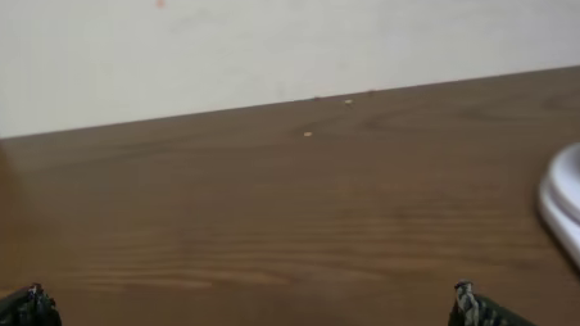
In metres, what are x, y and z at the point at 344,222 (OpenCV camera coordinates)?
(0.046, 0.052, 0.366)

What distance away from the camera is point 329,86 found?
0.61 meters

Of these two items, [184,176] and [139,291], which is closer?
[139,291]

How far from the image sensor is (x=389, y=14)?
1.818ft

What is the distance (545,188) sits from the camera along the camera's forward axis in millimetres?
334

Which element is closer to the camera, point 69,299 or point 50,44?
point 69,299

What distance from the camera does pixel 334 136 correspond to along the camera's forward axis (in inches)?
19.84

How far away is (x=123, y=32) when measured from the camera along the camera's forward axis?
57.4 cm

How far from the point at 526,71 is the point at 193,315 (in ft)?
1.77

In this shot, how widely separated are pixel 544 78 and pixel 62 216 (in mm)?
612

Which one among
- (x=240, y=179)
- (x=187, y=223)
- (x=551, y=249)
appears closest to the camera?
(x=551, y=249)

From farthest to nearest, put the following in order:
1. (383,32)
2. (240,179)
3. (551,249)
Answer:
1. (383,32)
2. (240,179)
3. (551,249)

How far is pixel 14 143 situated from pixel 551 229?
70.9 cm

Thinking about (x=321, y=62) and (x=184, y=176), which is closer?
(x=184, y=176)

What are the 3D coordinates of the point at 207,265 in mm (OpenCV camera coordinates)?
(-69, 85, 342)

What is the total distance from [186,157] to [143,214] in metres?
0.11

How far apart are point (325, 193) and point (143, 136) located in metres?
0.31

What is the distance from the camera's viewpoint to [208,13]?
1.831 feet

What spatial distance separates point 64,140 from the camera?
2.011ft

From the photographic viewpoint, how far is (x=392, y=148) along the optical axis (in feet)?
1.52

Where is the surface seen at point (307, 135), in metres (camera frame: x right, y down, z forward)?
(0.020, -0.034, 0.517)

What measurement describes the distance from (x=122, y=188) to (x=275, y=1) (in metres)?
0.31

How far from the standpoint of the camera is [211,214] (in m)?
0.40
